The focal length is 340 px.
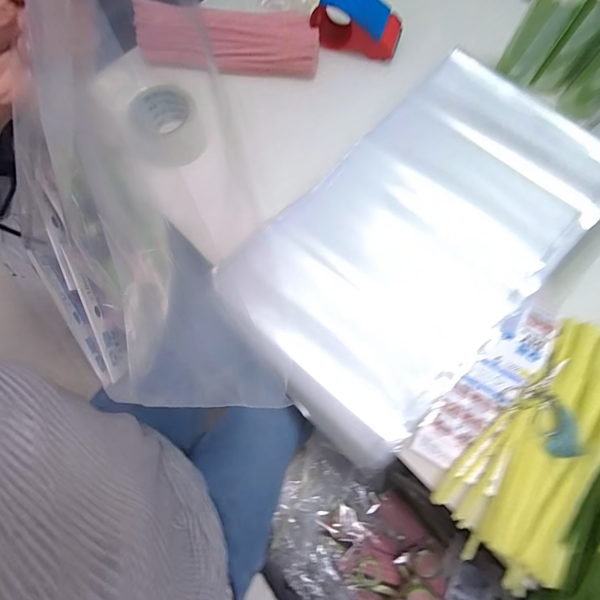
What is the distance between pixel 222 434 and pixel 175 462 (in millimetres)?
87

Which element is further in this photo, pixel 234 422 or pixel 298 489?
pixel 298 489

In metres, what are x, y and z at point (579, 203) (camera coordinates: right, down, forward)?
(0.413, -0.144, 0.494)

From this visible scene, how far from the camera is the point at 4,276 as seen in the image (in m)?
0.731

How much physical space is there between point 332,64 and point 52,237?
55.5 cm

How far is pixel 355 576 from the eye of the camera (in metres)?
0.833

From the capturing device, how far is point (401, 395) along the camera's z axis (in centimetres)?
44.0

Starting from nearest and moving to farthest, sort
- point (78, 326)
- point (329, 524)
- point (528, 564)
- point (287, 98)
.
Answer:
point (78, 326) < point (528, 564) < point (287, 98) < point (329, 524)

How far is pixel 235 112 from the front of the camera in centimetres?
64.8

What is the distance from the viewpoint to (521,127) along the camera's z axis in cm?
52.8

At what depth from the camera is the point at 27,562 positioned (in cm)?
19.7

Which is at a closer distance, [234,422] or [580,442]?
[580,442]

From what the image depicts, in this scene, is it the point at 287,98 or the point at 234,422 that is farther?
the point at 287,98

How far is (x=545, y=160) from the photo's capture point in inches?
20.45

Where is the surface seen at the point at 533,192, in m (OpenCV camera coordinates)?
(0.341, -0.158, 0.489)

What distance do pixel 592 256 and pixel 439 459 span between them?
371 mm

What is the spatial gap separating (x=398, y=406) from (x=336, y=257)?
21.8cm

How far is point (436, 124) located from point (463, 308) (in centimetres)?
30.1

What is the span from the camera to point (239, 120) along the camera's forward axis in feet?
2.167

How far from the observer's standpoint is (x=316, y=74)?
23.33 inches

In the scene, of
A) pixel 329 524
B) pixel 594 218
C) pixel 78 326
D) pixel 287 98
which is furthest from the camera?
pixel 329 524

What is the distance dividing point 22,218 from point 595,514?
0.625 metres

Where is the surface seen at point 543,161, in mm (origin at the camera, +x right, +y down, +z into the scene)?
(381, -218, 520)
